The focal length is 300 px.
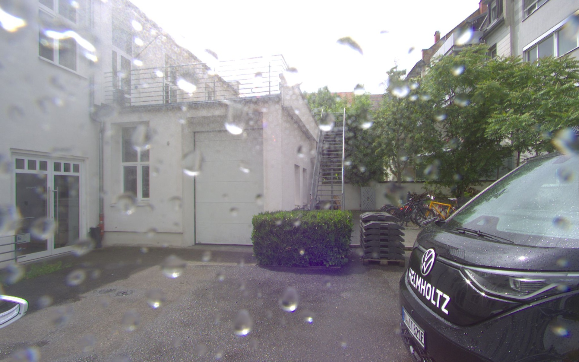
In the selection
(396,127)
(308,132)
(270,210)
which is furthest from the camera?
(396,127)

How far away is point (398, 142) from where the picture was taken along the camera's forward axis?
44.9ft

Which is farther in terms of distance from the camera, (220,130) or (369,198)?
(369,198)

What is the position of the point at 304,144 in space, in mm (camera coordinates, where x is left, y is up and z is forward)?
(-568, 1604, 11712)

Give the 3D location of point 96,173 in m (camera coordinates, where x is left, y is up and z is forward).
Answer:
(5.89, 0.37, 9.00)

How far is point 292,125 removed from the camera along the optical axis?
9.48 m

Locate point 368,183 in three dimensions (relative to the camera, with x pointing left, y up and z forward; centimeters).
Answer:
(-470, 19, 1784)

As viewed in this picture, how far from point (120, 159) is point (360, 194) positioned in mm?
13517

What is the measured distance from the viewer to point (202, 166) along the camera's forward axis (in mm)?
9224

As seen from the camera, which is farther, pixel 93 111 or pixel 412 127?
pixel 412 127

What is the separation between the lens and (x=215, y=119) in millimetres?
8827

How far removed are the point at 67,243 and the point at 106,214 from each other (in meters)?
1.33

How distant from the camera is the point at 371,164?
59.4 ft

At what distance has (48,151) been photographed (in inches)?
299

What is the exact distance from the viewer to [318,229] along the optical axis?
574 centimetres

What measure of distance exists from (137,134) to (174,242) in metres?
3.76

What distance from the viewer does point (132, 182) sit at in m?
9.82

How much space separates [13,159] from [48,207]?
2.77 meters

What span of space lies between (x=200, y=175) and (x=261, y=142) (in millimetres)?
2175

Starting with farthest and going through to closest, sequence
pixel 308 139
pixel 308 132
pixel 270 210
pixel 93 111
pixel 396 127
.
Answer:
pixel 396 127, pixel 308 139, pixel 308 132, pixel 93 111, pixel 270 210

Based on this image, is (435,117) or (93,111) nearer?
(93,111)

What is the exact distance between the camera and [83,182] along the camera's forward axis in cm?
868

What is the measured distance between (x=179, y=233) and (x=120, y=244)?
2023 millimetres
